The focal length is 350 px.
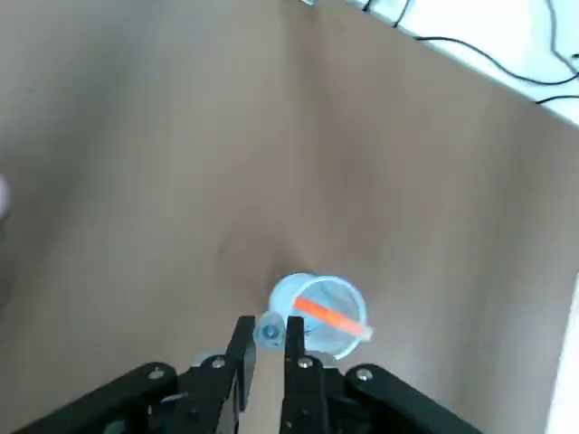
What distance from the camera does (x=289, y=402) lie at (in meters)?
0.083

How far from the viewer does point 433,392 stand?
0.507m

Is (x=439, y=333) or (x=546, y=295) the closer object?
(x=439, y=333)

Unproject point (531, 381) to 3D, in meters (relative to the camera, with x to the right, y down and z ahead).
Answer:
(0.384, 0.255, 0.556)

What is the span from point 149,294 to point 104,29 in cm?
32.1

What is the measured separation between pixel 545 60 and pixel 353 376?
0.736 meters

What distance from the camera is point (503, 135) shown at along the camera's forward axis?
1.872ft

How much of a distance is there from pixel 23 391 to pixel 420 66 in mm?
660

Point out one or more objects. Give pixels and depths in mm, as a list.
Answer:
- orange pencil (324, 313): 405 mm
- blue cup (341, 335): 391 mm
- pen (269, 332): 156 mm

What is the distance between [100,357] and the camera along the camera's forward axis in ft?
1.287

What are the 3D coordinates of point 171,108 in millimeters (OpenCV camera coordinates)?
(-148, -141, 431)

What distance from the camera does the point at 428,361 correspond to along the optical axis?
1.662 ft

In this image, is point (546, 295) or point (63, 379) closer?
point (63, 379)

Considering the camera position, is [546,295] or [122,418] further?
[546,295]

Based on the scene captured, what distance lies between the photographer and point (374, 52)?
51.4cm

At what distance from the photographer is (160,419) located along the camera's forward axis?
86 millimetres

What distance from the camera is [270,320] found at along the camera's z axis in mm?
156

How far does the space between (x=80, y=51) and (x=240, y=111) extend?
0.195 metres
